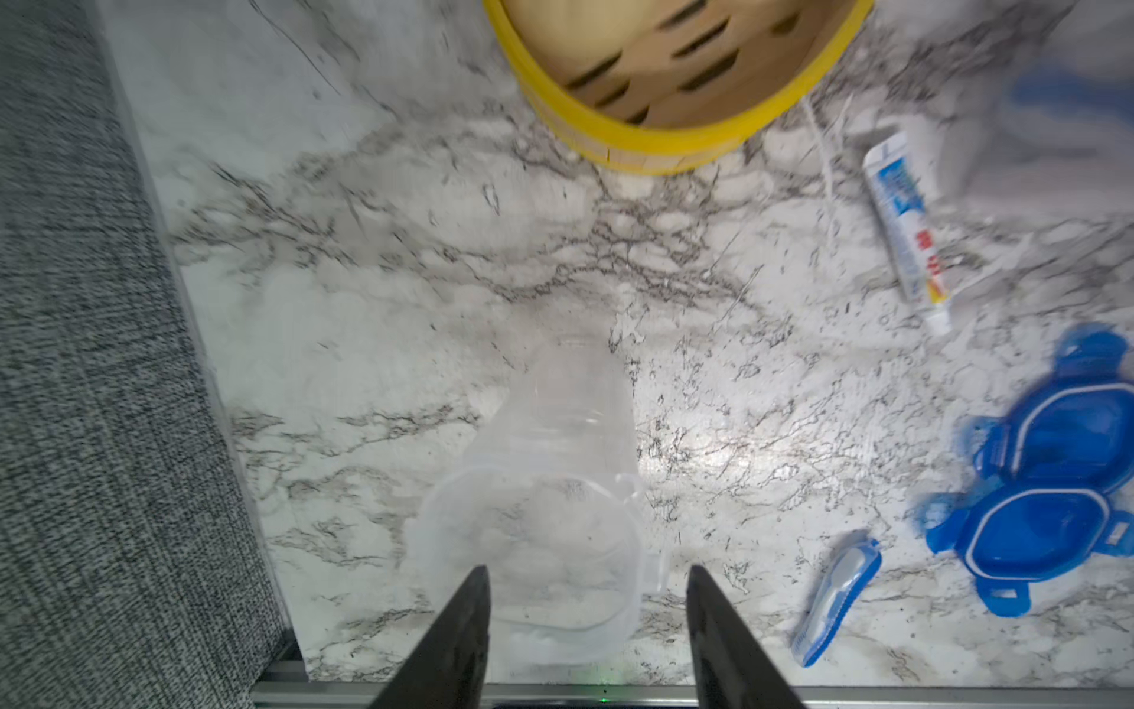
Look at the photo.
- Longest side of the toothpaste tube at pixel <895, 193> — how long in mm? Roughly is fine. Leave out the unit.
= 109
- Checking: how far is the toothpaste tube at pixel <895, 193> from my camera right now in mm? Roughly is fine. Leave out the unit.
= 207
